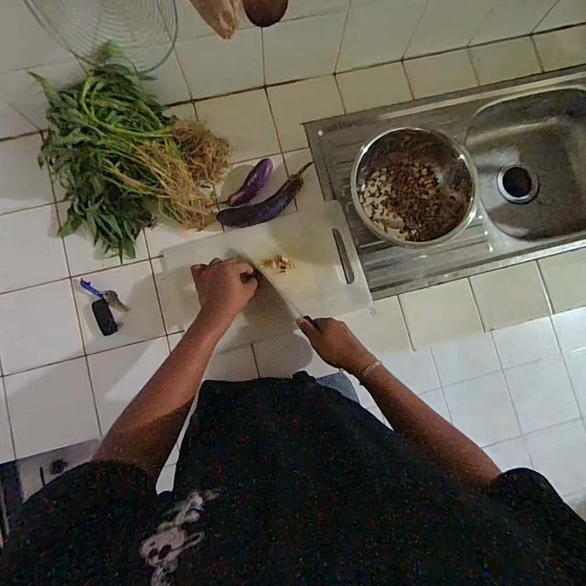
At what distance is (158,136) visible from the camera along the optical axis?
603 millimetres

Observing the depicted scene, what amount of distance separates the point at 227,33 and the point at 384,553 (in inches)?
25.74

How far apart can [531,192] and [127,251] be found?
98.5 centimetres

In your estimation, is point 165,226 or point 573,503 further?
point 573,503

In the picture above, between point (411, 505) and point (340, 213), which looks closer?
point (411, 505)

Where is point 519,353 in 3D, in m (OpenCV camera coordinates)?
(1.113, 0.295, 1.636)

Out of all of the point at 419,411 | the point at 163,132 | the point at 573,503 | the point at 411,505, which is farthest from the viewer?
the point at 573,503

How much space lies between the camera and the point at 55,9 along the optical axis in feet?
1.472

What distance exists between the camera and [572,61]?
79.1cm

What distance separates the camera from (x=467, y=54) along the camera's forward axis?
75.9cm

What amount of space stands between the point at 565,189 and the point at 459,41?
44.1 centimetres

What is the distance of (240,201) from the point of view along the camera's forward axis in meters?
0.665

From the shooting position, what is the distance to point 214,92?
697 mm

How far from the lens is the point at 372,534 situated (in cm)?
42.2

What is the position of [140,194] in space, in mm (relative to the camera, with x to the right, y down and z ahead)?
(-286, -186, 628)

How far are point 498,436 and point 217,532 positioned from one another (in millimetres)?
1605

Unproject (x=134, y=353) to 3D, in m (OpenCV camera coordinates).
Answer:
(-0.305, 0.117, 0.644)

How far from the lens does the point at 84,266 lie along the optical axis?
2.165 feet

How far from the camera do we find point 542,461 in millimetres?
1618

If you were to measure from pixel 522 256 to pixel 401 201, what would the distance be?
0.280m

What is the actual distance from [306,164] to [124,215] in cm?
37.4

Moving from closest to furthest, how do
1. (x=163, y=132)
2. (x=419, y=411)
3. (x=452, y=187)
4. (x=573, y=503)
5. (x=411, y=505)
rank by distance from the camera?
(x=411, y=505), (x=419, y=411), (x=163, y=132), (x=452, y=187), (x=573, y=503)

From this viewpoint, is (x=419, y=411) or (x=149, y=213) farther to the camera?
(x=149, y=213)
